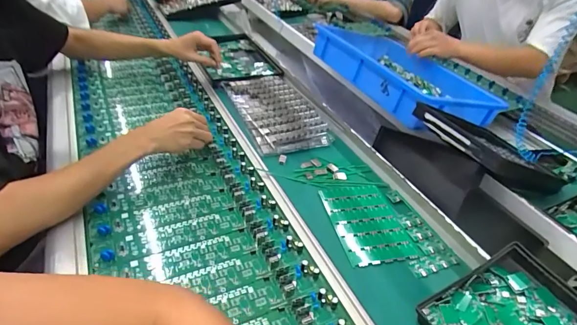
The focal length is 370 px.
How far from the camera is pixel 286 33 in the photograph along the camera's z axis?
1.467 meters

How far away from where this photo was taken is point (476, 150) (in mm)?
578

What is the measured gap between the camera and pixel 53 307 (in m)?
0.240

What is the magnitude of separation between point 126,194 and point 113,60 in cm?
56.8

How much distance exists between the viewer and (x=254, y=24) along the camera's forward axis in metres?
1.794

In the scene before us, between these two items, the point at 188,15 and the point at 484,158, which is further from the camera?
the point at 188,15

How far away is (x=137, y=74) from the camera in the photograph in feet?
3.307

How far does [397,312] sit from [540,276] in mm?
191

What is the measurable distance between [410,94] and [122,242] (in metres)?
0.590

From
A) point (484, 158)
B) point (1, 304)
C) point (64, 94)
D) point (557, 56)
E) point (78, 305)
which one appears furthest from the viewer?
point (557, 56)

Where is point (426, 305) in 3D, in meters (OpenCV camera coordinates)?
(0.174, 0.180, 0.466)

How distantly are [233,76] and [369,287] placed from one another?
69.5cm

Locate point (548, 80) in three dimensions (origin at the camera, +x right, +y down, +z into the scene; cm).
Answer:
(75.7, -24.0, 107.7)

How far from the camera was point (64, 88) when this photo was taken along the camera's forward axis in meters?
0.907

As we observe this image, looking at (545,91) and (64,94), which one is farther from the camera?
(545,91)

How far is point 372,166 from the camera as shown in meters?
0.732

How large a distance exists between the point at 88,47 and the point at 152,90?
0.236 meters

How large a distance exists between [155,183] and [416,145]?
0.504 meters

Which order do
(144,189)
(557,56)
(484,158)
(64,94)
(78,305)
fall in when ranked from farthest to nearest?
1. (557,56)
2. (64,94)
3. (144,189)
4. (484,158)
5. (78,305)

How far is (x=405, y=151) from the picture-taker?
30.16 inches

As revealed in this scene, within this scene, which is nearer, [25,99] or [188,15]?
[25,99]

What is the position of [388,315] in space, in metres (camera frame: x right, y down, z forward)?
(0.129, 0.198, 0.480)

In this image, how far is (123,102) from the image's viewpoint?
894 millimetres
